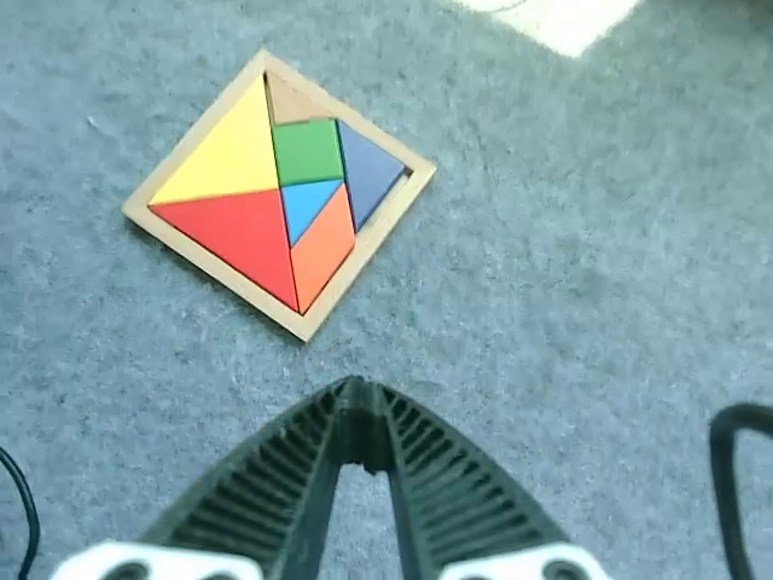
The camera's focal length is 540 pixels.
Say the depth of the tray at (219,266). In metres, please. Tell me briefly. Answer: About 0.286 meters from the camera.
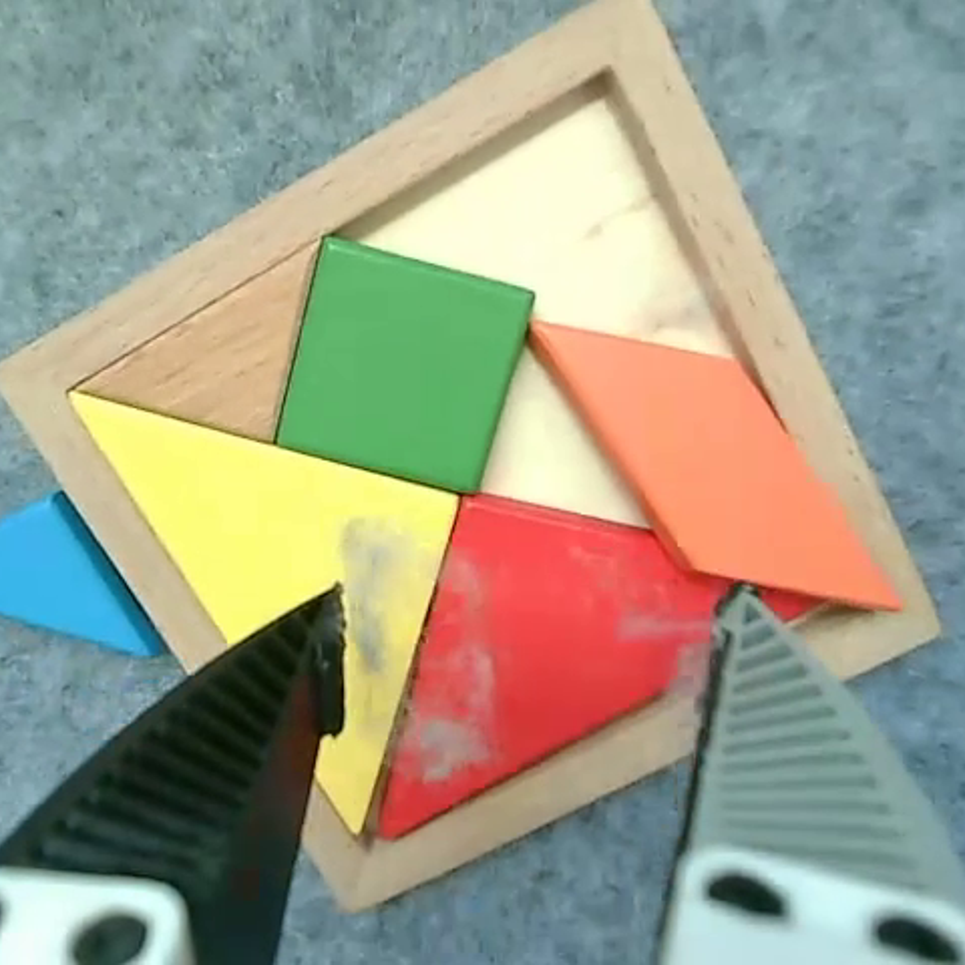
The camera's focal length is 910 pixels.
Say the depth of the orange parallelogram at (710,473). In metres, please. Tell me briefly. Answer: About 0.151 meters from the camera.
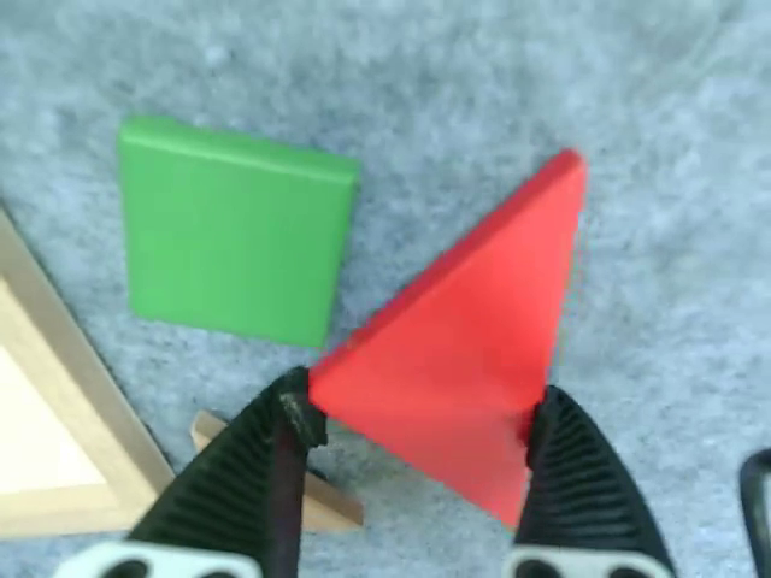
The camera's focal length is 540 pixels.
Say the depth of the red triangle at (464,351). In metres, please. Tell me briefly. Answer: About 0.100 meters from the camera.
